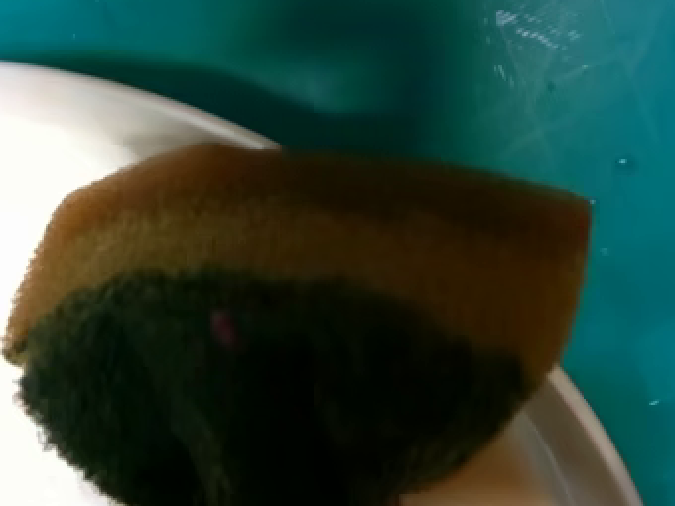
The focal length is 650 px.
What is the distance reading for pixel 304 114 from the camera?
0.297 ft

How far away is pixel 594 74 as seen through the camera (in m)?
0.087

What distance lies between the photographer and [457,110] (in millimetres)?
89

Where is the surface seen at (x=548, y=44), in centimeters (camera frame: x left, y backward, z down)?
(-2.8, -8.7, -2.7)

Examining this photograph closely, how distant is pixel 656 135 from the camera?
0.089 meters

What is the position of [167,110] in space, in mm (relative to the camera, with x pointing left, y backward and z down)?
(22, -83, -18)

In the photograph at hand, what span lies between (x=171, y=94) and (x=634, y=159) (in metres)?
0.064

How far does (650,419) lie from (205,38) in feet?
0.282

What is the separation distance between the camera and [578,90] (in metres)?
0.088

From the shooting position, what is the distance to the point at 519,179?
8.3 cm

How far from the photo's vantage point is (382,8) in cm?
8.7

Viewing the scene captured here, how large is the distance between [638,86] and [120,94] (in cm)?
6.8

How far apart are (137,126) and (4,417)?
0.052m

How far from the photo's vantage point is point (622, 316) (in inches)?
3.74

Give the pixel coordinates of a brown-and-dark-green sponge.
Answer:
[296,300]
